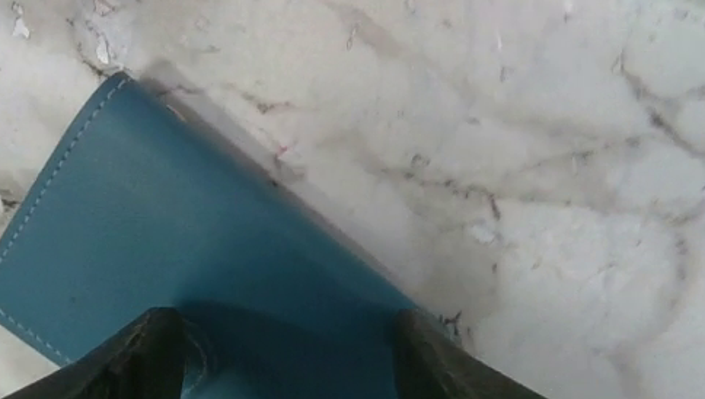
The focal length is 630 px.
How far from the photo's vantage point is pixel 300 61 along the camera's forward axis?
5.84 inches

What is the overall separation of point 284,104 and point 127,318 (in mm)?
67

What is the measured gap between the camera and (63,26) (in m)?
0.155

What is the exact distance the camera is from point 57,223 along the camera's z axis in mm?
152

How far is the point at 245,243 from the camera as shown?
0.149 m

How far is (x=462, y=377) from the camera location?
98 millimetres

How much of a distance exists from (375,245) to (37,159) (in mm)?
94

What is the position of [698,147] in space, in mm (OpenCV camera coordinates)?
(74, -11, 141)

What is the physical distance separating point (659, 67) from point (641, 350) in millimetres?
67

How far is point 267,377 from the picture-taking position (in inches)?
6.17

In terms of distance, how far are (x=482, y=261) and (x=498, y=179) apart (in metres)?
0.021

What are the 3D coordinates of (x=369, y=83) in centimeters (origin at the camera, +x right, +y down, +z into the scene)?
(0.4, -2.6, 14.7)

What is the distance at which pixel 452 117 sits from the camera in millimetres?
147

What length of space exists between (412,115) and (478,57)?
0.019 meters

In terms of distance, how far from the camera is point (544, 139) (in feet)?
0.475

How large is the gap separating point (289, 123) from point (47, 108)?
0.215 feet

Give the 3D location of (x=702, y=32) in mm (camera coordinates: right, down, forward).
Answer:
(70, -33, 134)

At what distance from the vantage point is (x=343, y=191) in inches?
6.14
